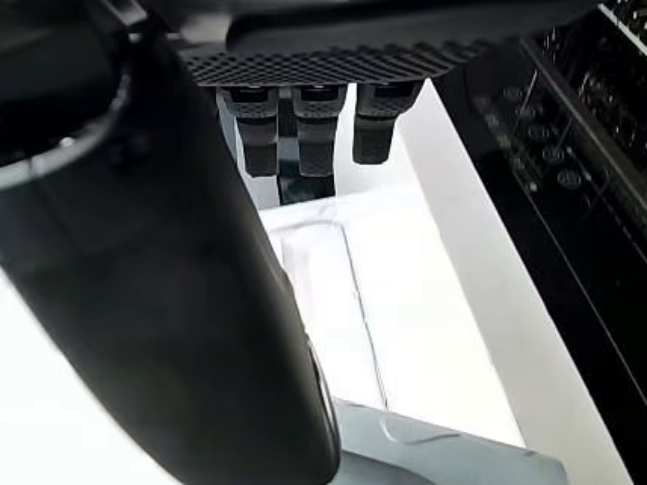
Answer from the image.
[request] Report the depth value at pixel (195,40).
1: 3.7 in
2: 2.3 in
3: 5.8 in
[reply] 2
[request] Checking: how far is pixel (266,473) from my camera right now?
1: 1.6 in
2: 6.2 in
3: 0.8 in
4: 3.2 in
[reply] 4
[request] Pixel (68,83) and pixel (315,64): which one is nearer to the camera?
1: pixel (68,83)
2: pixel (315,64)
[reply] 1
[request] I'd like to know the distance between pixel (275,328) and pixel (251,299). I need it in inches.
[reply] 0.3 in.
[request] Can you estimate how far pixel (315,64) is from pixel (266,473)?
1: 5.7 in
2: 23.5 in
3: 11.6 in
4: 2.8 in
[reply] 4
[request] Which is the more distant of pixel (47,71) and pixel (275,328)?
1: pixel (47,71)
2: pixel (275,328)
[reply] 2
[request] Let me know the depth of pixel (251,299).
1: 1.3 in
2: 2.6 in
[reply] 2
